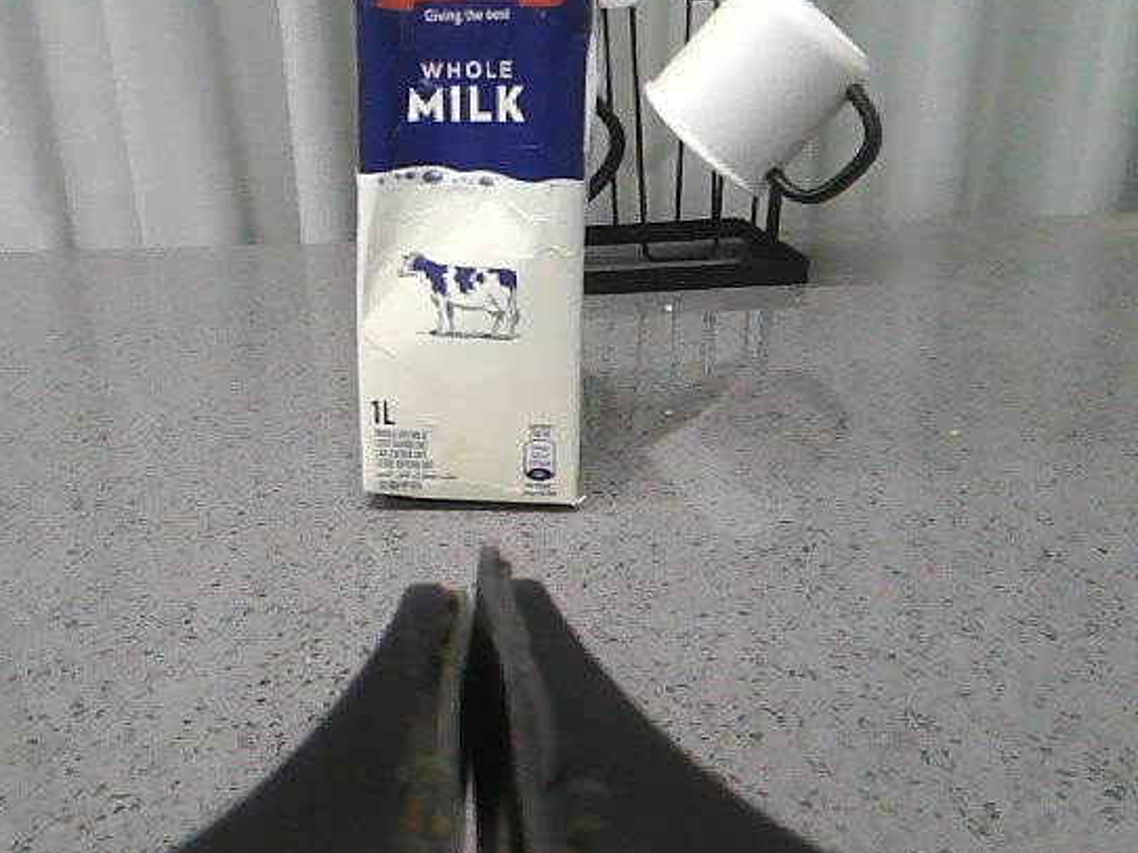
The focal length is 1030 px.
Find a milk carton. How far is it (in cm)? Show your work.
Position in the image: (473, 43)
Opposite edges: (357, 231), (582, 231)
Span in pixels = 582 - 357 = 225 px
Real span ~ 7.0 cm
Depth = focal length * real span / span in pixels = 1030 * 7.0 / 225 = 32.0 cm
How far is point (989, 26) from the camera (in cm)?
74.2
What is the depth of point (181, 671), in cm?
27.5
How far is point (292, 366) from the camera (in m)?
0.509
